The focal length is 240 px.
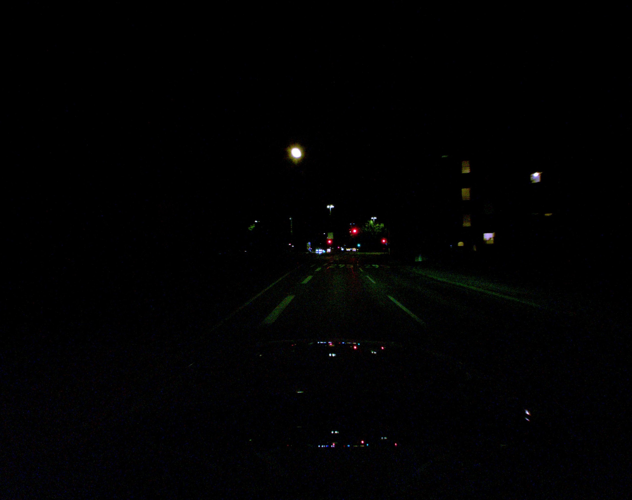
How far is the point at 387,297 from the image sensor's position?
7371 millimetres

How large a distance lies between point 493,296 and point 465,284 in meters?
1.73

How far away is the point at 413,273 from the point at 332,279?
5738mm

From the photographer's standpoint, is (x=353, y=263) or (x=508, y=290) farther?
(x=353, y=263)

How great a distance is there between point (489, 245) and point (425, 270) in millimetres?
14007

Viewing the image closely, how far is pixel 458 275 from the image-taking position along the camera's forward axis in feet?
39.1

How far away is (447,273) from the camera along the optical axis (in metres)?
12.9

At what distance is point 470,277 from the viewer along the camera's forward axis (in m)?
11.1

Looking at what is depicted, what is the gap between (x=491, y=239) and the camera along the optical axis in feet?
80.7

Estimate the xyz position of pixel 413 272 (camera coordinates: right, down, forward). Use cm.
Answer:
(595, 151, 1518)

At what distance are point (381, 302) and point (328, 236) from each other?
57.3 m

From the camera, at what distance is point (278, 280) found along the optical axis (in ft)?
38.3

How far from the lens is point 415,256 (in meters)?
25.6

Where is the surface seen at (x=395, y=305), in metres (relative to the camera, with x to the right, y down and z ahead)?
(2.00, 1.51, 6.33)

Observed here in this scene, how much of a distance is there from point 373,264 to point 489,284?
51.2 ft

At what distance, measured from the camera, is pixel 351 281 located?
11.4 m

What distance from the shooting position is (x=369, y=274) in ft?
46.3

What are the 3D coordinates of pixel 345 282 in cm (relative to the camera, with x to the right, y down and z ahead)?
(113, 153, 1071)

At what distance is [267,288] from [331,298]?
3110mm
